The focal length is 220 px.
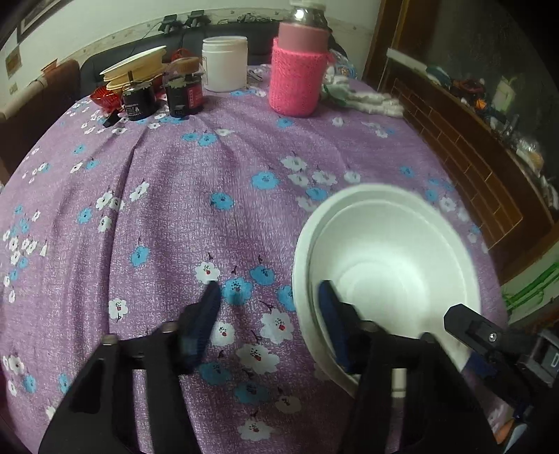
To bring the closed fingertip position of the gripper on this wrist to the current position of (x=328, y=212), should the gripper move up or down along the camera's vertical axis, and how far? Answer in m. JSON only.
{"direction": "up", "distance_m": 0.045}

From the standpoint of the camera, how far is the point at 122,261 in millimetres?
148

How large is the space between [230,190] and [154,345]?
15.4 cm

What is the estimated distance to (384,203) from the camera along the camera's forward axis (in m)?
0.146

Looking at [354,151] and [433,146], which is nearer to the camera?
[354,151]

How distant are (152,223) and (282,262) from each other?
11.5 cm

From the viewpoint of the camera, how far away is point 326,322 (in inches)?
3.63

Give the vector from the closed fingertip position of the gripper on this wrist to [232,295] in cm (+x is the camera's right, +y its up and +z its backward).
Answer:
(-2.5, -1.1, -1.3)

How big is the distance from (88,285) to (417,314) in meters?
0.274

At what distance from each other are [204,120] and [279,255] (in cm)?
22.3

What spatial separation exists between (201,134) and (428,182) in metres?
0.315

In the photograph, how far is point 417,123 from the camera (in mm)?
749

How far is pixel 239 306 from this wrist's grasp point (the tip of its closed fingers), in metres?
0.028

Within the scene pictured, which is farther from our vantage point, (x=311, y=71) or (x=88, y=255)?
(x=311, y=71)

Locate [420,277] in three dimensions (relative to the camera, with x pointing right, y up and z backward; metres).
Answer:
(0.128, -0.040, -0.146)

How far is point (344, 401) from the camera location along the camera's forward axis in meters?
0.106

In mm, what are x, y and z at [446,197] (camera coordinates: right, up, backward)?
(244, 44, -220)

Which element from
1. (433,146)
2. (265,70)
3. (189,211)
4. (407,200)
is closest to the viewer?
(407,200)

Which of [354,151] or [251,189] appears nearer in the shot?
[251,189]

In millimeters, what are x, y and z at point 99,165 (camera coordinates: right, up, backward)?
(-221, 83, -207)

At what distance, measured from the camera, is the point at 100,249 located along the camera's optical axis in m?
0.149

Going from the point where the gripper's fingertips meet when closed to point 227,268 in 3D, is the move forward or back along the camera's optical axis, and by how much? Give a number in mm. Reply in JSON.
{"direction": "forward", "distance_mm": 24}

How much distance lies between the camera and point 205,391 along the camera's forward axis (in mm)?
105

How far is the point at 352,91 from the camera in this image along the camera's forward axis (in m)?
0.350

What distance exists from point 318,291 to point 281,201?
0.104 meters

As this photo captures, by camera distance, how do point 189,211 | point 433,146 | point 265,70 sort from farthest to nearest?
point 433,146, point 265,70, point 189,211

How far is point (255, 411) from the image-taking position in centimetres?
10.1
